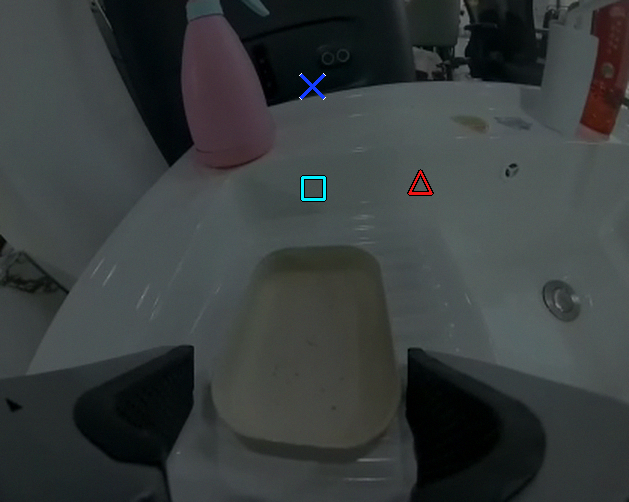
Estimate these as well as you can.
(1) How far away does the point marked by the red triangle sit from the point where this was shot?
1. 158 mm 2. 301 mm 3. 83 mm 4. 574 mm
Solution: 1.
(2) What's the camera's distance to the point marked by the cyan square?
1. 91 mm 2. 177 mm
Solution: 2.
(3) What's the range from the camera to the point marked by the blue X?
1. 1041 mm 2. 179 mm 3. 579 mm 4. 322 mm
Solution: 4.
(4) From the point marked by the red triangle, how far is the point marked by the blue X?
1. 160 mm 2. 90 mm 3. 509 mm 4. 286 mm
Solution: 4.
